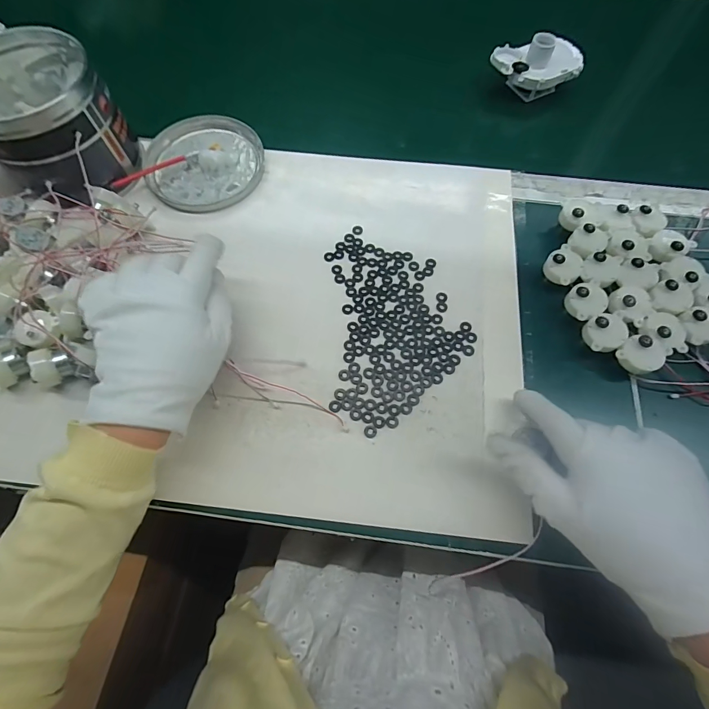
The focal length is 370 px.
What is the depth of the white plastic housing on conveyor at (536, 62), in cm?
45.0
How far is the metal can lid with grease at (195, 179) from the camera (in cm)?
41.9
